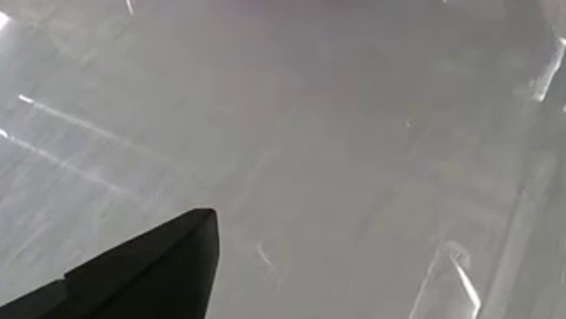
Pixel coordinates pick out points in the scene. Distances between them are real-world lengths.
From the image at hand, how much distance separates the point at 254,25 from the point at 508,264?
0.810 feet

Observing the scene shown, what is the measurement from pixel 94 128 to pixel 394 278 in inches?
8.48

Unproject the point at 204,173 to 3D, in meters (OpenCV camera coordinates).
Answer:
(-0.047, 0.008, 0.351)

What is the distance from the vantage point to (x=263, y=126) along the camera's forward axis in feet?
1.200

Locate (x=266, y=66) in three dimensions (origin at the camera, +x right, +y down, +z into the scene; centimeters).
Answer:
(-1.0, -6.5, 39.5)

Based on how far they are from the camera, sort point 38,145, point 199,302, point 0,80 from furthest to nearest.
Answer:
point 0,80 → point 38,145 → point 199,302

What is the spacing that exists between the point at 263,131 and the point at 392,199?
0.312 feet

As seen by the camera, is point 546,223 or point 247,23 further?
point 247,23

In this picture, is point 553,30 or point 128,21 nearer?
point 553,30

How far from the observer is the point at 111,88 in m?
0.397

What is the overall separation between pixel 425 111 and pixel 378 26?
8.5 centimetres

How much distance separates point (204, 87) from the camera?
39.0cm

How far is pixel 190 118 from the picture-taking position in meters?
0.375

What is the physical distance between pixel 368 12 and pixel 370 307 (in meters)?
0.226

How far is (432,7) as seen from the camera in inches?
16.21

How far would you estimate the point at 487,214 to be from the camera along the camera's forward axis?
314mm

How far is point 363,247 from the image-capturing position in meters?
0.312

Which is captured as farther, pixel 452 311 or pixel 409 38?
pixel 409 38

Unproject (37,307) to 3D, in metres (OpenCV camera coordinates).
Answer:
(-0.029, 0.018, 0.071)

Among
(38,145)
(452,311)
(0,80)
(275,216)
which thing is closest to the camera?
(452,311)

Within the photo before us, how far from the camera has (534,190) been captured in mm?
319

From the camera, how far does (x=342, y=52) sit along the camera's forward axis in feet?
1.297

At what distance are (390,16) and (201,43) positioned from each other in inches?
5.57
